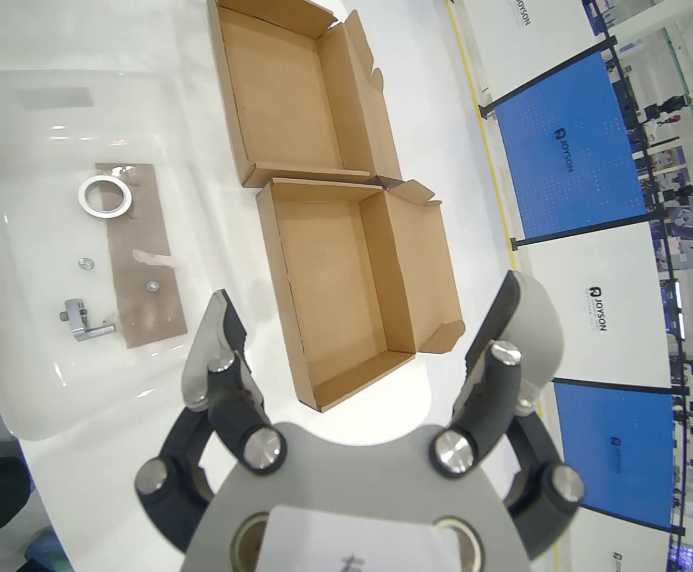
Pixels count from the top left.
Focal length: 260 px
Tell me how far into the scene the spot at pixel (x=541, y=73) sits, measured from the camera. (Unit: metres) 2.4
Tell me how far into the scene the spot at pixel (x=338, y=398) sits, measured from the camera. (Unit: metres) 0.4
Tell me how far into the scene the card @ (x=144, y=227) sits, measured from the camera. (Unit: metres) 0.3
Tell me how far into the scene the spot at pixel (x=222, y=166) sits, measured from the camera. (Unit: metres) 0.4
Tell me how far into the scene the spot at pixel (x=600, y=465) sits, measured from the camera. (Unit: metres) 2.4
